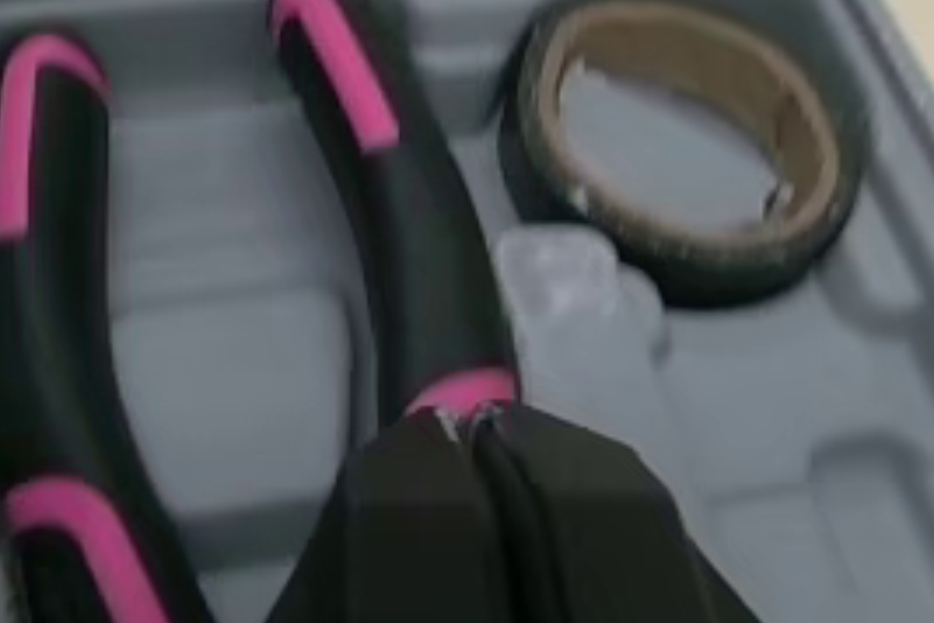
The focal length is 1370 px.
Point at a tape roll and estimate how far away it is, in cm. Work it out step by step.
Location: (795, 103)
Endpoints: (512, 89), (846, 213)
Span in the image = √((846 − 512)² + (213 − 89)²) = 356 px
True span ≈ 4.2 cm
Depth = focal length × true span ÷ span in the image = 1370 × 4.2 ÷ 356 = 16.2 cm
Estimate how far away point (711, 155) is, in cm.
16.8
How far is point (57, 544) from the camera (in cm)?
12.5
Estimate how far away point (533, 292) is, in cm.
14.8
